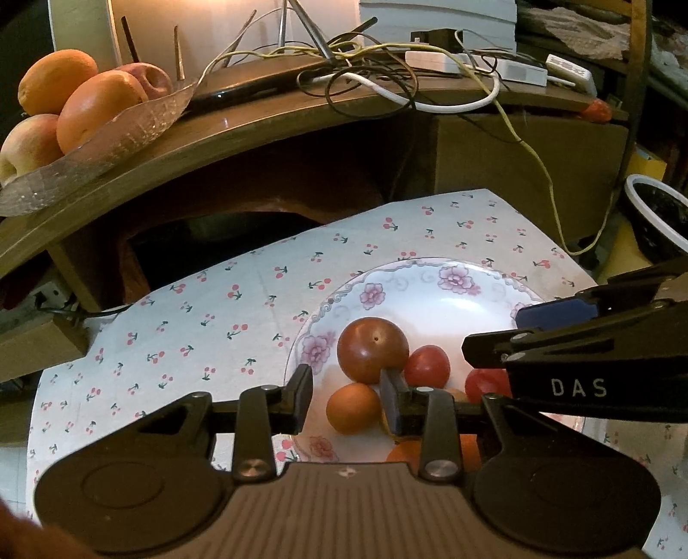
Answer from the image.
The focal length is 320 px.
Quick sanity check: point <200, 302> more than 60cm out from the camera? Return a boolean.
false

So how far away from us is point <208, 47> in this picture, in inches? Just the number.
16.1

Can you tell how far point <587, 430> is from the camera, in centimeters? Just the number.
15.5

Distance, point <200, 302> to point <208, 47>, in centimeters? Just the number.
50.0

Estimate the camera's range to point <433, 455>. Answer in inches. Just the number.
2.6

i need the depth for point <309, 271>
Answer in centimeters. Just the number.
27.8

